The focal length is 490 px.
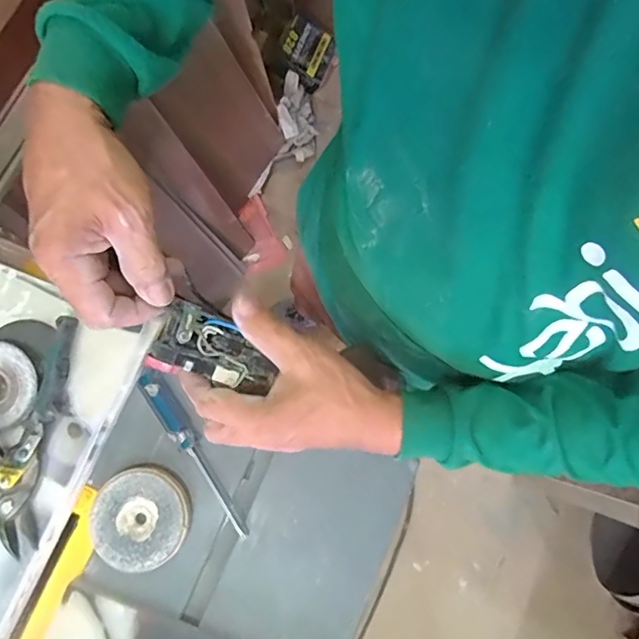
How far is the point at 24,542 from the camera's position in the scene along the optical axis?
0.487 metres

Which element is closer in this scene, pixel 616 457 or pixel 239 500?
pixel 616 457

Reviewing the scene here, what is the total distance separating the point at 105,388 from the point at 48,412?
59 mm

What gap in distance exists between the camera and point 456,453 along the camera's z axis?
34.0 cm

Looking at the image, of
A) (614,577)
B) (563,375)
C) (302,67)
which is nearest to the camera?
(563,375)

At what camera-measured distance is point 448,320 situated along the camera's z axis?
33.1 centimetres

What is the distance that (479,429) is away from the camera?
335mm

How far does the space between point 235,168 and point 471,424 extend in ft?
4.082

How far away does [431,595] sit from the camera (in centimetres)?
131.0

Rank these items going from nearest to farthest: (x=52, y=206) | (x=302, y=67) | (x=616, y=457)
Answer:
(x=52, y=206), (x=616, y=457), (x=302, y=67)

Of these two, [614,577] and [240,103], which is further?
[240,103]

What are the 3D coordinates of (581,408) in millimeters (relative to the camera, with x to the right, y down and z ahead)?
(182, 62, 339)

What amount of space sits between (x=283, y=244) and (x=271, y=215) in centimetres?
9.5

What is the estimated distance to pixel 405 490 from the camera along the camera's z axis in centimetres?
53.4

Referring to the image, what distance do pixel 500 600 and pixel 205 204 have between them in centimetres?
131.7

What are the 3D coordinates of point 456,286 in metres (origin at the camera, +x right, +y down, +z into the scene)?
(0.087, -0.021, 0.310)

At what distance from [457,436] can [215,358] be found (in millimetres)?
180

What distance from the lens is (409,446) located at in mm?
346

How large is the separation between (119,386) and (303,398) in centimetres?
28.8

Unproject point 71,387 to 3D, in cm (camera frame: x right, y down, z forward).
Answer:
(-26.6, 7.3, 52.2)

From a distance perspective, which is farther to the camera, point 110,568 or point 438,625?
point 438,625

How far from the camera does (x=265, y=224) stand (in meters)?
1.504

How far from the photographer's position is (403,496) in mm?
534
